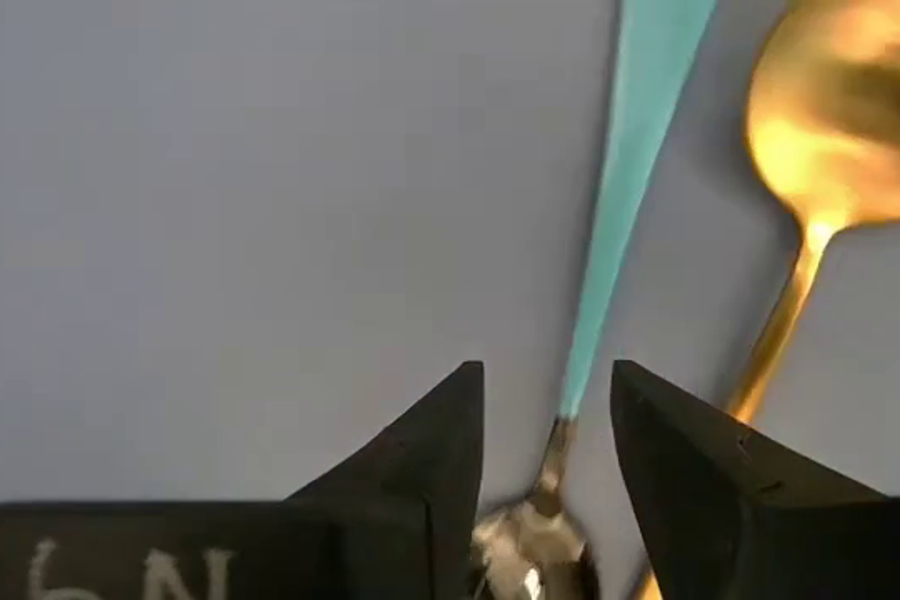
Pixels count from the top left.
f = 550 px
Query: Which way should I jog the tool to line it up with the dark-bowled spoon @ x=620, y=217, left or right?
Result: right
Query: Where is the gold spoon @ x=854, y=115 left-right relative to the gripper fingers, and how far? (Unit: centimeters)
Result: right: 5.1 cm
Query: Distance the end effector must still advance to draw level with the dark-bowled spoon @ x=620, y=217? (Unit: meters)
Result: 0.021 m
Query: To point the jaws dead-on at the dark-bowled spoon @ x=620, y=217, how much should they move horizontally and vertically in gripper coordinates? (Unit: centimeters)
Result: right: 1.4 cm; up: 3.0 cm
